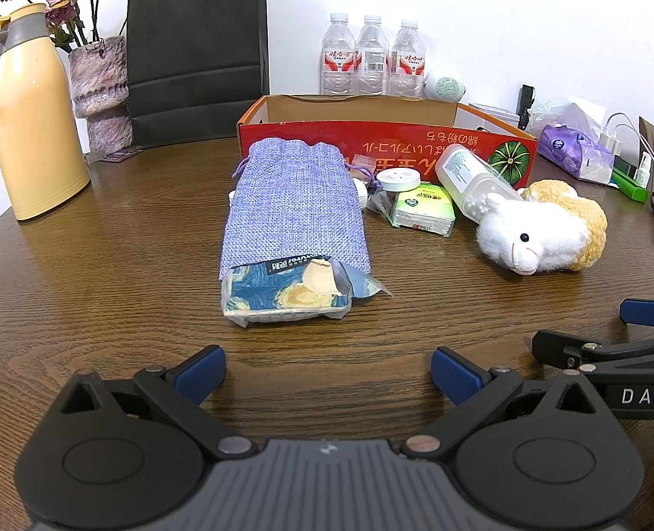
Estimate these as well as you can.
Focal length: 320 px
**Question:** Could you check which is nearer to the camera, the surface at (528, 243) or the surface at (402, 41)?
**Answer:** the surface at (528, 243)

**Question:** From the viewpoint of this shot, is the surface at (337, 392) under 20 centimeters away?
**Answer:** yes

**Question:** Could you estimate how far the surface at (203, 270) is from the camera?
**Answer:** 21.6 centimeters

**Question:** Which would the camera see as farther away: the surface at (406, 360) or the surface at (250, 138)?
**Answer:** the surface at (250, 138)

